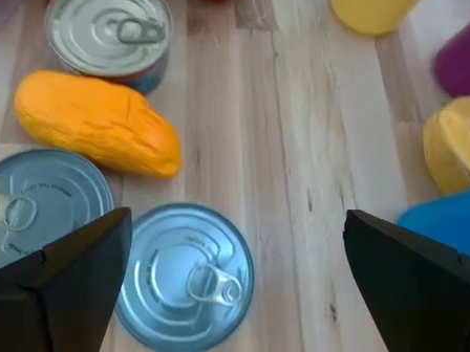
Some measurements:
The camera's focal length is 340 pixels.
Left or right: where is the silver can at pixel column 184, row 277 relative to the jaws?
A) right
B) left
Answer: B)
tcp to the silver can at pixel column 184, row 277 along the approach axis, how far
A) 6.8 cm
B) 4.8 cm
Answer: A)
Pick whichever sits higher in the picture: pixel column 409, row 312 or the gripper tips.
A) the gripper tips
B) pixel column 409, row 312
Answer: A)
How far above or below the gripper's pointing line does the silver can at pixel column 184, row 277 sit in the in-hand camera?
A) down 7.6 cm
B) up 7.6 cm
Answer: A)
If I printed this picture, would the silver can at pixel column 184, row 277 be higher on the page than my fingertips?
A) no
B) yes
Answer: A)
